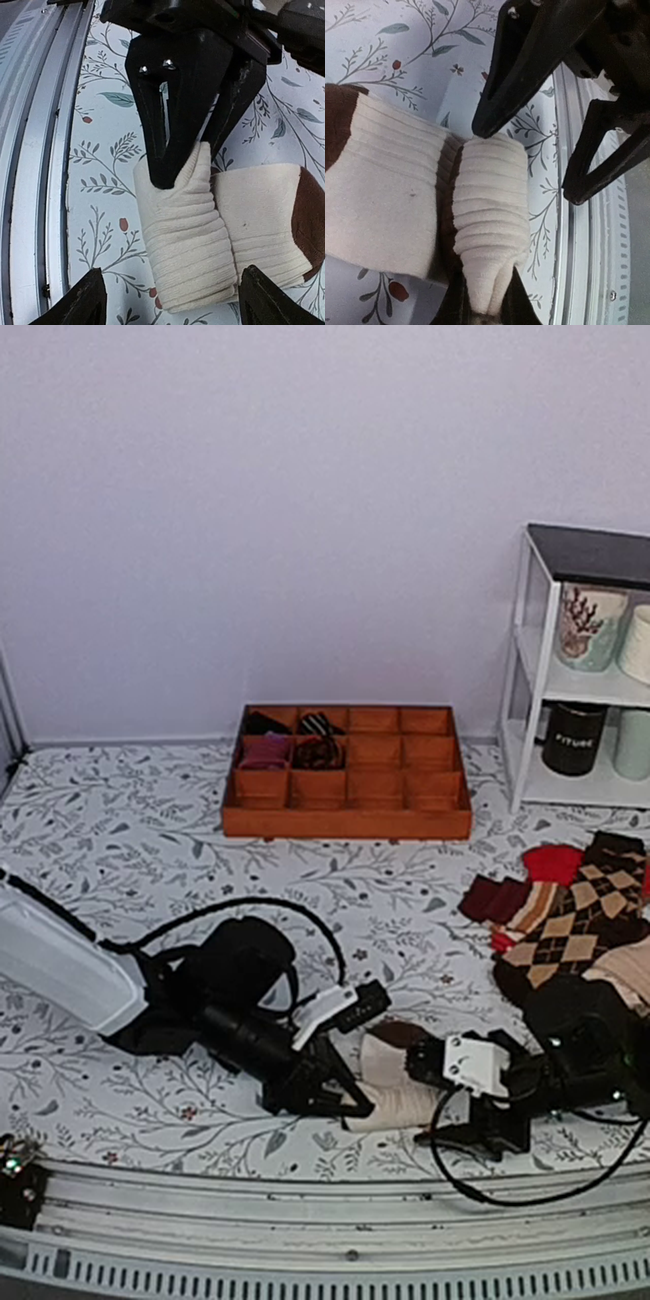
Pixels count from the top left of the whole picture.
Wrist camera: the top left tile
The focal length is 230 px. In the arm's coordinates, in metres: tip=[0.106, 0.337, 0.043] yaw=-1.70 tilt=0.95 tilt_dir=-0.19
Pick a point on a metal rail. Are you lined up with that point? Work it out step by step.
Metal rail: at (21, 169)
Spot straight below the gripper: (172, 279)
Offset right in the image ≈ -0.110 m
Offset up in the image ≈ 0.068 m
Image right, in the arm's axes = (cos(yaw), sin(yaw)) = (cos(-1.70), sin(-1.70)) = (-0.129, -0.992)
Image up, in the arm's axes = (-sin(yaw), cos(yaw)) = (0.992, -0.129)
Move = offset right * image right + offset up * image up = -0.110 * (-0.129, -0.992) + 0.068 * (0.992, -0.129) = (0.082, 0.100) m
New position = tip + move = (0.106, 0.337) + (0.082, 0.100) = (0.188, 0.437) m
Length of the move = sqrt(0.082^2 + 0.100^2) = 0.129 m
Lined up (within 0.02 m)? 0.129 >= 0.02, so no
